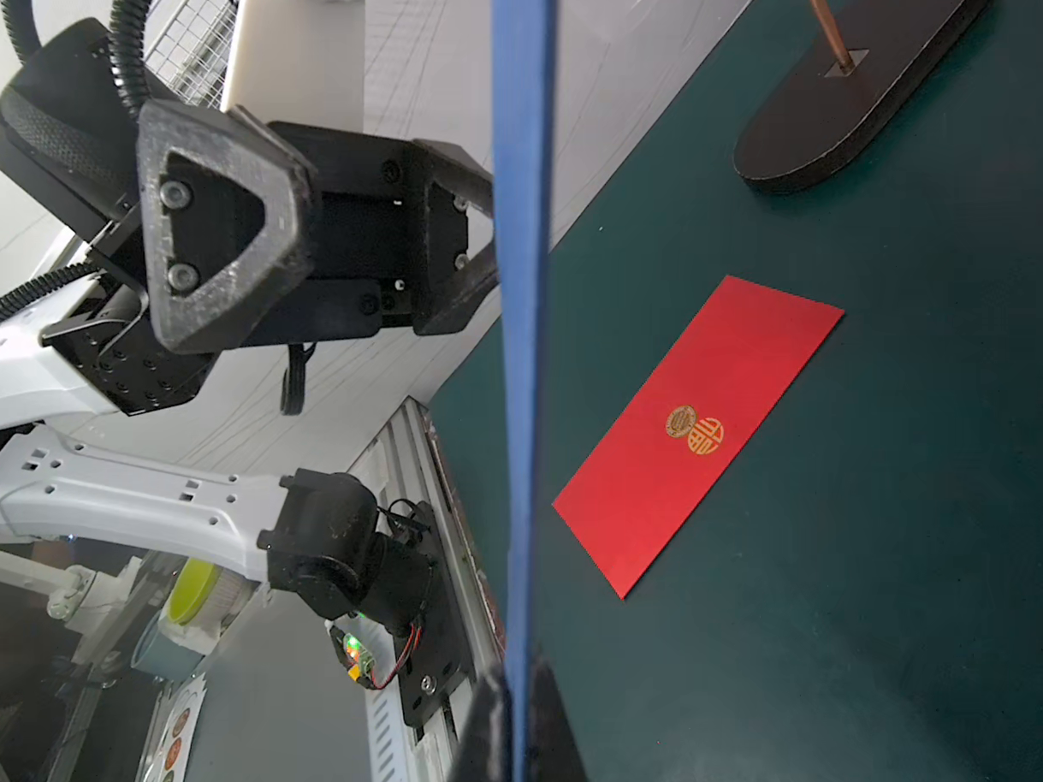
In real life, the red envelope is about 8.0 in long.
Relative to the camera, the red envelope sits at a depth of 14.8 in.
